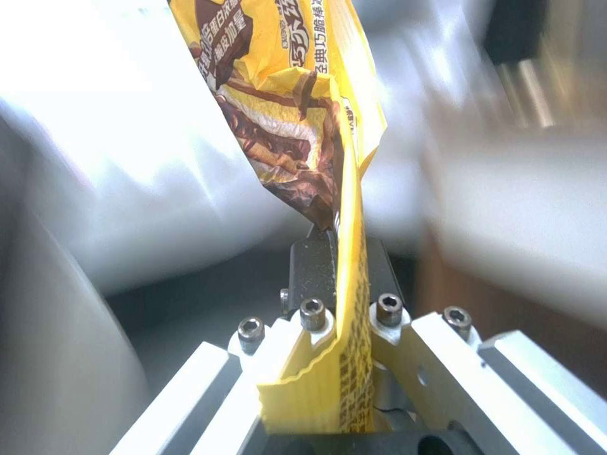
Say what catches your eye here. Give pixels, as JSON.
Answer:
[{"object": "wrapper", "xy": [284, 107]}]

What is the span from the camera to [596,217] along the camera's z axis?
0.26m

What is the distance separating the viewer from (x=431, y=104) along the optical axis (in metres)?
0.41

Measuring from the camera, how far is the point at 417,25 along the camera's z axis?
39.3 centimetres
